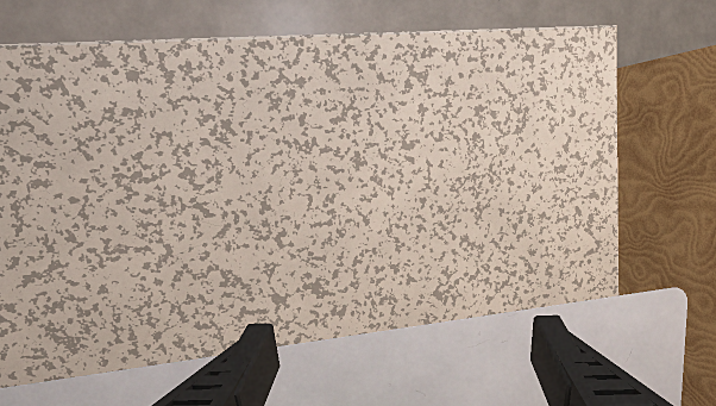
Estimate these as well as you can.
Could you estimate how far the surface at 62,239 is from the camera? Use cm. Just the number. -> 25.5
distance from camera to the surface at 194,68? Use cm. Just the number. -> 25.2
Which is the far one, the surface at 558,24 or the surface at 630,166? -> surface at 558,24
I want to know how far the surface at 351,224 is from the camera. Use cm. Just the number. -> 27.8
